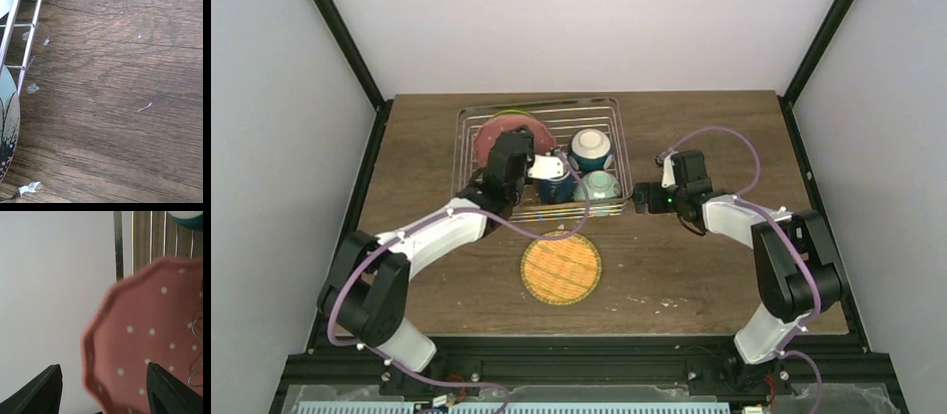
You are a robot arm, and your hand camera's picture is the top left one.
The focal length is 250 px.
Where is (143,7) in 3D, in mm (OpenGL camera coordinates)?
(28, 64, -175)

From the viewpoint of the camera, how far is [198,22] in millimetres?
162

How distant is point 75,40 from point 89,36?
11 millimetres

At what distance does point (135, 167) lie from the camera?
0.474 feet

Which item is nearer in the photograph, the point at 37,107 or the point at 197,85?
the point at 197,85

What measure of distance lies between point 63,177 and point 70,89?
58 millimetres

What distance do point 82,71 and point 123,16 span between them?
0.047m

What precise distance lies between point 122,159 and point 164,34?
8.4 cm

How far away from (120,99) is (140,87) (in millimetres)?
14

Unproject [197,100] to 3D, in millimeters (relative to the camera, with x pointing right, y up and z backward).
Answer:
(56, 1, -148)

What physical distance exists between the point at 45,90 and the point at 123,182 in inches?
3.18

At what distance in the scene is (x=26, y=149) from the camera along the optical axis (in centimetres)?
16.5

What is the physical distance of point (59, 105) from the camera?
16.8cm

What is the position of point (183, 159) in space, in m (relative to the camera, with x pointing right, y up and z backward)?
(0.046, -0.033, -0.139)

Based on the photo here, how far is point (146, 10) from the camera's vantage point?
0.572 feet

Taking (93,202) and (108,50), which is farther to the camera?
(108,50)

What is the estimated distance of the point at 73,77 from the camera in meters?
0.172

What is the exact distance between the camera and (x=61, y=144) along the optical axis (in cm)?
16.0

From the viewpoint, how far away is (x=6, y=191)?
0.159 metres

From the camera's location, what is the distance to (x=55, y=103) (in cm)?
17.0

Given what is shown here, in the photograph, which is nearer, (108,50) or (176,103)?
(176,103)
